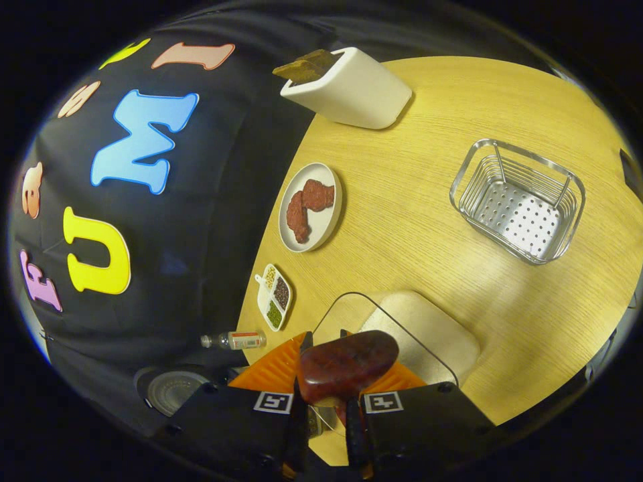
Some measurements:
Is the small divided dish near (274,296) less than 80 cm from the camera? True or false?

true

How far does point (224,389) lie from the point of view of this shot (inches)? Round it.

2 in, roughly.

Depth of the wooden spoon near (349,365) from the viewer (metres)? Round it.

I'd estimate 0.07 m.

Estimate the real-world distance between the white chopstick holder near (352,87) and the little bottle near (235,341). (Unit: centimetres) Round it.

I'd say 70 cm.

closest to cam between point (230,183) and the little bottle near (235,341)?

Should be the little bottle near (235,341).

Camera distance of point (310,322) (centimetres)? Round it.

Somewhere near 42 cm.

